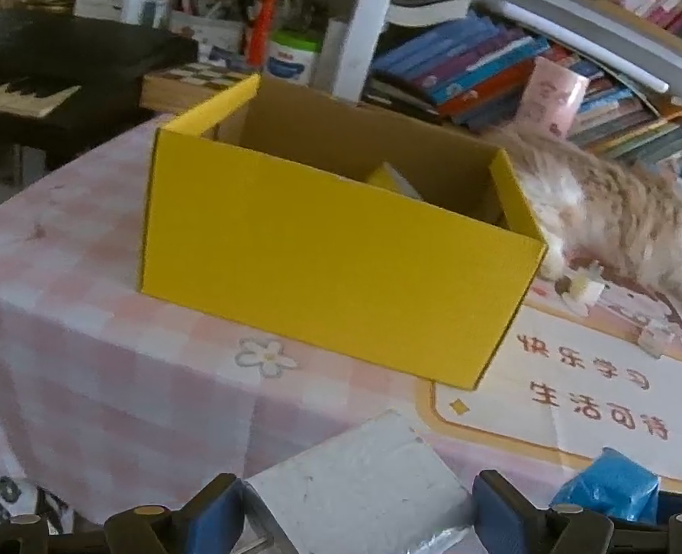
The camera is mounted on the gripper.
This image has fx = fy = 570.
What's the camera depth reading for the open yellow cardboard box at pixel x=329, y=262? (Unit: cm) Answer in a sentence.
I'd say 33.8 centimeters.
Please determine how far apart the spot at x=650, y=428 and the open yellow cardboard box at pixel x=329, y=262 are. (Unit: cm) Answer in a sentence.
They're about 28.9 centimeters apart.
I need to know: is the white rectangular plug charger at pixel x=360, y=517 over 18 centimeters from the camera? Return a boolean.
false
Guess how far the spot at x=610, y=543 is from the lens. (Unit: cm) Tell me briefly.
Estimated at 7.9 centimeters.
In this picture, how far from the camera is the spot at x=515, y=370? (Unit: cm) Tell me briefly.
41.1 centimeters, roughly.
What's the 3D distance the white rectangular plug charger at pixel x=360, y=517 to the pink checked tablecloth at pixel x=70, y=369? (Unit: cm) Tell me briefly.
About 28.4 centimeters apart.
